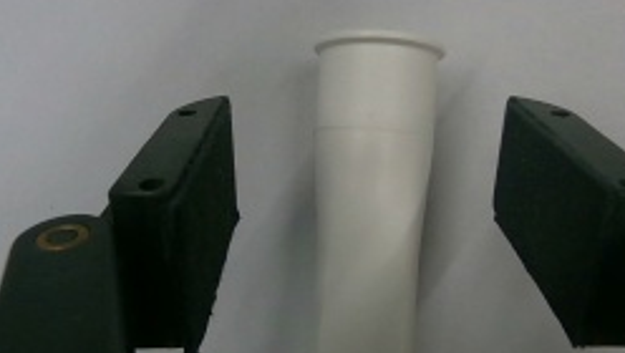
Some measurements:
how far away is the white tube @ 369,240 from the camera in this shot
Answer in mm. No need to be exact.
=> 104 mm.
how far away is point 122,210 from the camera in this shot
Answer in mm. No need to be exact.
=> 73 mm.
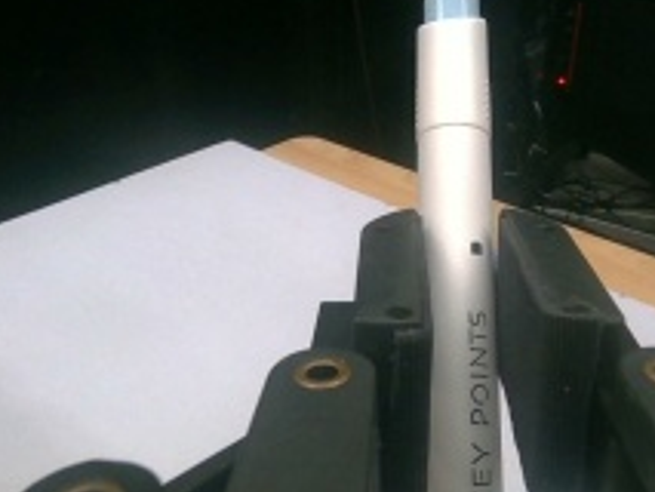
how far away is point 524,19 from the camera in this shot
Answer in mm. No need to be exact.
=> 1889 mm.
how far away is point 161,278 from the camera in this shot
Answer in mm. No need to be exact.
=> 460 mm.
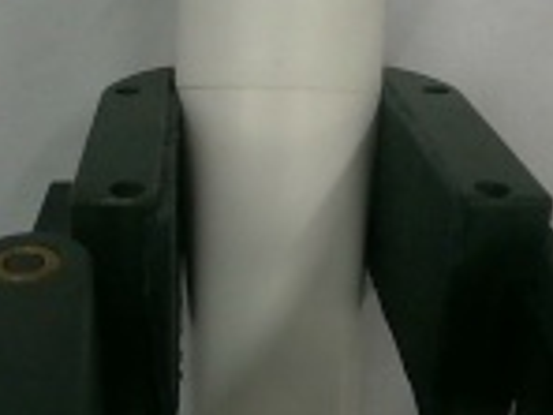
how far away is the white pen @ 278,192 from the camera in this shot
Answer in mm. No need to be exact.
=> 81 mm.
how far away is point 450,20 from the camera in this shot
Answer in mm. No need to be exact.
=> 111 mm.
